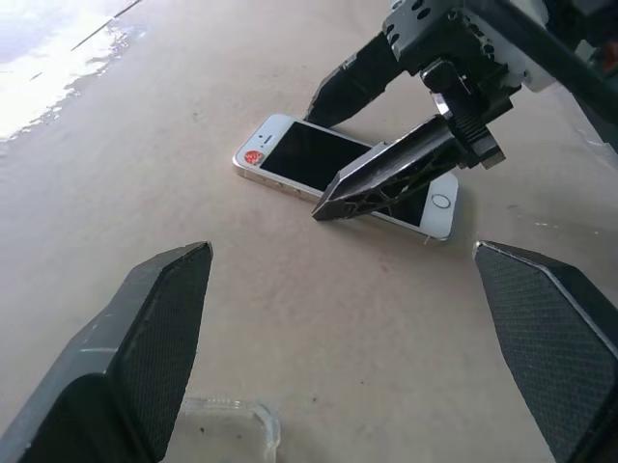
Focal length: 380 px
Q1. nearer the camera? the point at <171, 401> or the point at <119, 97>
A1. point at <171, 401>

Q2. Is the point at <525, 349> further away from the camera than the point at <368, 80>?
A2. No

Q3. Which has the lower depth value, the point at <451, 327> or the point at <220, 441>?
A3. point at <220, 441>

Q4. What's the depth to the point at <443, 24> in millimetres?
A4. 138

